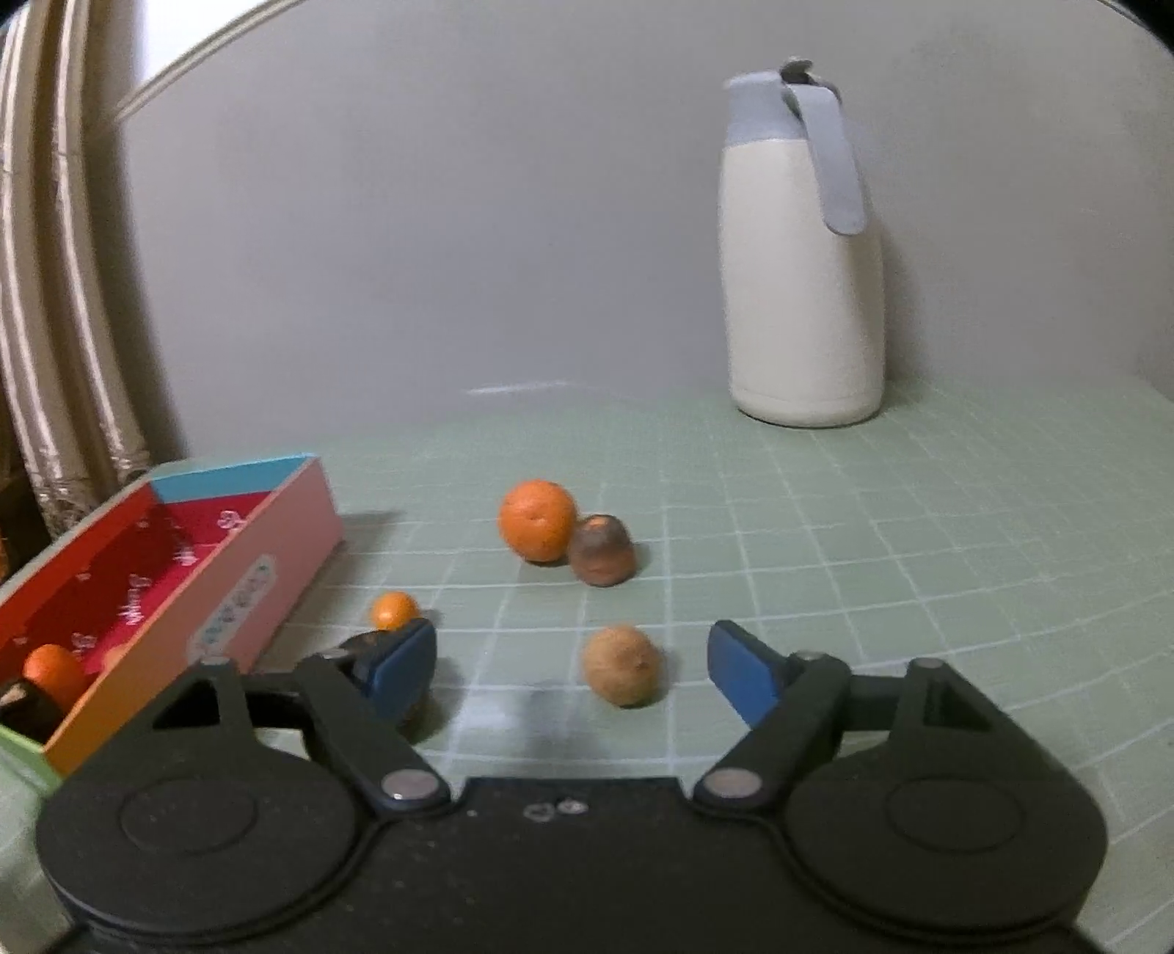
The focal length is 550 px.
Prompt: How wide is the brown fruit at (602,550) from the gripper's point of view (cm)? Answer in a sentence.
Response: The real-world width of the brown fruit at (602,550) is close to 3.0cm.

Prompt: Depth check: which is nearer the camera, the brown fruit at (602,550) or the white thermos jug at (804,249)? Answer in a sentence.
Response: Comparing the brown fruit at (602,550) with the white thermos jug at (804,249), the nearer to the camera is the brown fruit.

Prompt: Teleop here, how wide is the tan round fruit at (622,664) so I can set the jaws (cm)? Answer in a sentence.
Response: Width-wise, the tan round fruit at (622,664) comes in at 2.8cm.

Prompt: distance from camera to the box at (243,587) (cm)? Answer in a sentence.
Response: The z-distance from the camera to the box at (243,587) is 21.8cm.

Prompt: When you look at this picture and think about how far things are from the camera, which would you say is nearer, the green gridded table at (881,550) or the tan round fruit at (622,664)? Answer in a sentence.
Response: Between the green gridded table at (881,550) and the tan round fruit at (622,664), the one that comes first in depth is the tan round fruit.

